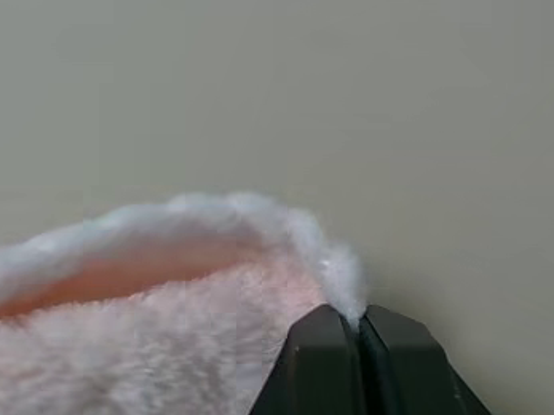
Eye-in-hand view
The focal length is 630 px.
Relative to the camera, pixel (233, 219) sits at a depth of 9.8 cm.
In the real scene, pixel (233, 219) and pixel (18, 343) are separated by 3.6 cm, point to point.
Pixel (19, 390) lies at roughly 8.3 cm from the camera.
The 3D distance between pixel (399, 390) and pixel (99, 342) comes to 4.3 cm.
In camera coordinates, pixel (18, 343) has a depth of 8.7 cm.
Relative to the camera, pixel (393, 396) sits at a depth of 6.9 cm.
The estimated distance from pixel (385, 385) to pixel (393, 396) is 0.2 cm.
